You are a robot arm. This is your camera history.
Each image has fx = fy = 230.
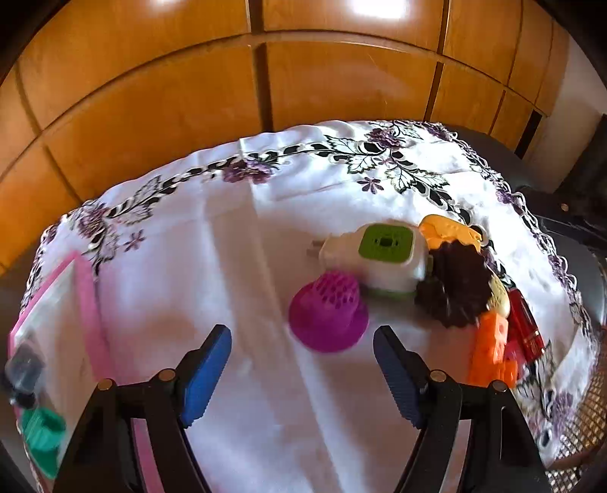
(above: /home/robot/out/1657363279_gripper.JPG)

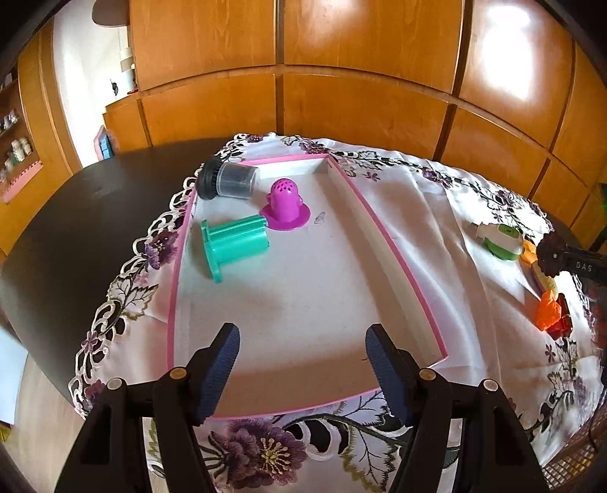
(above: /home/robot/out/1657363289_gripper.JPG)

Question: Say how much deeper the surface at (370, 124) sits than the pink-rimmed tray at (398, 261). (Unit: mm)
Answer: ~243 mm

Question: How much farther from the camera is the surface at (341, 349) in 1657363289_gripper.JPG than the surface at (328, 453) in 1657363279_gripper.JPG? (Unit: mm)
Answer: 59 mm

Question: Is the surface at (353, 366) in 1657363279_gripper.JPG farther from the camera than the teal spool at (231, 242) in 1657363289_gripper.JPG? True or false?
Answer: false

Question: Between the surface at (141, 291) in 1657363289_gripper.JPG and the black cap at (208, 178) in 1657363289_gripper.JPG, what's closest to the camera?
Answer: the surface at (141, 291) in 1657363289_gripper.JPG

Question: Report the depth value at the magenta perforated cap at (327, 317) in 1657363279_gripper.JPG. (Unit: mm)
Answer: ~132 mm

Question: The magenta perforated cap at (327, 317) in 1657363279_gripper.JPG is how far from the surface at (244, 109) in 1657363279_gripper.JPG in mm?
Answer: ~346 mm

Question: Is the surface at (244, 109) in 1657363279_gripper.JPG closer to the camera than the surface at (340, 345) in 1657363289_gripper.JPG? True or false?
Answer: false

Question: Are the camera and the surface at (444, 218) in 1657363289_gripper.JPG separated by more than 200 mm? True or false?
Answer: true

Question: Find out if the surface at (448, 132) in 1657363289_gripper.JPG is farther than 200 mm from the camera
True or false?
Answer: true

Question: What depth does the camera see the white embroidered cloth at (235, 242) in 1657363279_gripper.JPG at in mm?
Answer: ~195 mm

